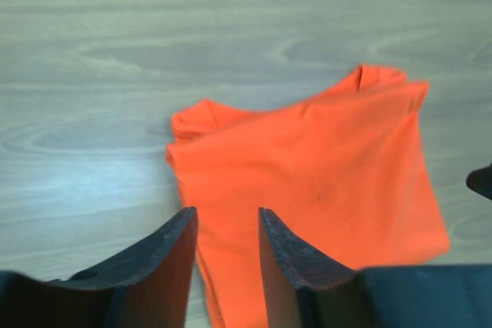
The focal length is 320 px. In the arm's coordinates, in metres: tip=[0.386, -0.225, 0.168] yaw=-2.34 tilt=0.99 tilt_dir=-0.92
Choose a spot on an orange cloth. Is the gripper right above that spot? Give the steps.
Orange cloth: at (332, 160)
Spot straight below the gripper: (200, 210)
Gap right in the picture ≈ 0.125 m
Gap up in the picture ≈ 0.047 m
Picture right, in the arm's axes = (cos(yaw), sin(yaw)) = (cos(-2.34), sin(-2.34)) = (-0.696, -0.718)
Picture up, in the arm's axes = (-sin(yaw), cos(yaw)) = (0.718, -0.696)
Move = gap right × picture right + gap up × picture up = 0.125 × (-0.696, -0.718) + 0.047 × (0.718, -0.696) = (-0.053, -0.122) m
Goal = tip + move = (0.386, -0.225) + (-0.053, -0.122) = (0.333, -0.347) m
Length of the move = √((-0.053)² + (-0.122)²) = 0.133 m
Lined up (within 0.02 m)? 0.133 ≥ 0.02, so no
